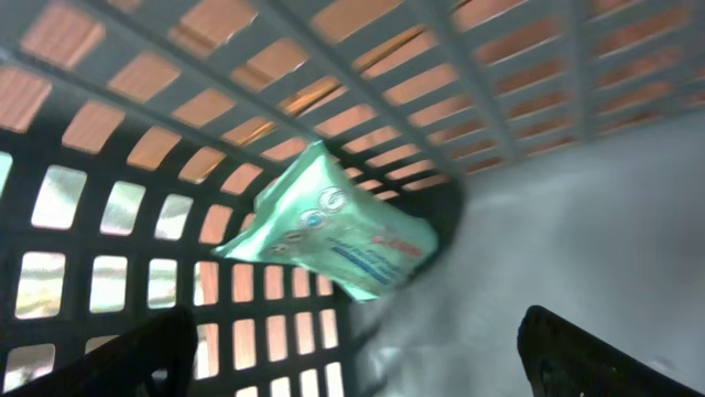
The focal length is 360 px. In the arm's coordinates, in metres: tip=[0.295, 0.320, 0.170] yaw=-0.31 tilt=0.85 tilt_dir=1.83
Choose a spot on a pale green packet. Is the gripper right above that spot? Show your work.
Pale green packet: at (324, 229)
Where the gripper would land: (481, 303)
Error right in the image: about -0.057 m
Error up in the image: about 0.038 m
Image right, in the arm's axes = (cos(yaw), sin(yaw)) = (cos(-0.31), sin(-0.31)) = (0.952, -0.305)
Image up, in the arm's axes = (-sin(yaw), cos(yaw)) = (0.305, 0.952)
Move = error right * image right + error up * image up = -0.057 * (0.952, -0.305) + 0.038 * (0.305, 0.952) = (-0.043, 0.054) m
Goal = tip + move = (0.295, 0.320) + (-0.043, 0.054) = (0.252, 0.374) m
Length of the move = sqrt((-0.043)^2 + 0.054^2) = 0.069 m
Lined up (within 0.02 m)? 0.069 >= 0.02, so no
